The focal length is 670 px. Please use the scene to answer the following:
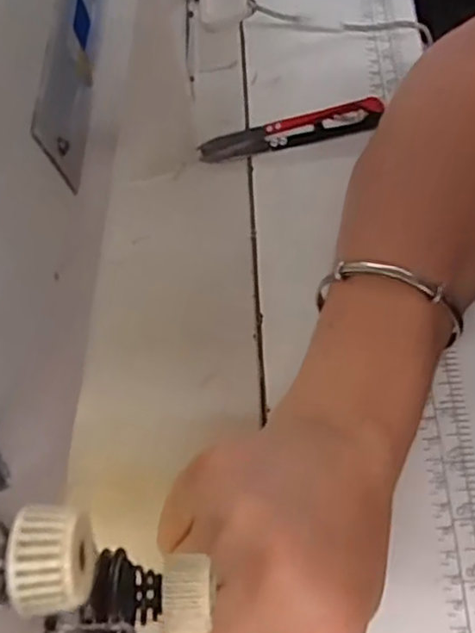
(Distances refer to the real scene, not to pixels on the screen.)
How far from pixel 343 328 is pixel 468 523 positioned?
0.105 m

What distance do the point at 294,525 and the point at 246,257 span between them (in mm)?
177

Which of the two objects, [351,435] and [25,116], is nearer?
[25,116]

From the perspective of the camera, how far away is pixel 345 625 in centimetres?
20.2

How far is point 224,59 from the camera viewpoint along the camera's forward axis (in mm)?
416

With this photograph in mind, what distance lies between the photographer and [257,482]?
0.723 feet

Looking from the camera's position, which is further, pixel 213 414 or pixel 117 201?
pixel 117 201

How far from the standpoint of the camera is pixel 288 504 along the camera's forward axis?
21.8 centimetres

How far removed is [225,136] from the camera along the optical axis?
394mm

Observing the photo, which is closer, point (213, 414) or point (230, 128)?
point (213, 414)

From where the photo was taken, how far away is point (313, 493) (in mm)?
226

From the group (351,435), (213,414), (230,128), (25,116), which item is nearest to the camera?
(25,116)

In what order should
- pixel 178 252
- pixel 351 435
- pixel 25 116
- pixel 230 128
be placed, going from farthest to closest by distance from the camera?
1. pixel 230 128
2. pixel 178 252
3. pixel 351 435
4. pixel 25 116

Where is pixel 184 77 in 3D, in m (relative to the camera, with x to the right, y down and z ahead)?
(-0.029, -0.132, 0.370)

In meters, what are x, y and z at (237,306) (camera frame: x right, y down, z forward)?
(0.000, -0.005, 0.349)

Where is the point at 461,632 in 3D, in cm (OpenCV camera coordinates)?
(9.3, 13.1, 27.5)

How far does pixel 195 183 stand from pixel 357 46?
0.465 feet

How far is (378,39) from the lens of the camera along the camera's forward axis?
42.0cm

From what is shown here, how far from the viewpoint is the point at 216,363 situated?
33.7 cm

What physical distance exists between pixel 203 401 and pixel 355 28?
10.17 inches

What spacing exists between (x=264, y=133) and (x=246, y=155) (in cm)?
1.7

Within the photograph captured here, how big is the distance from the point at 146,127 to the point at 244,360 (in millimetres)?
142

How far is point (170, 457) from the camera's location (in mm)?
314
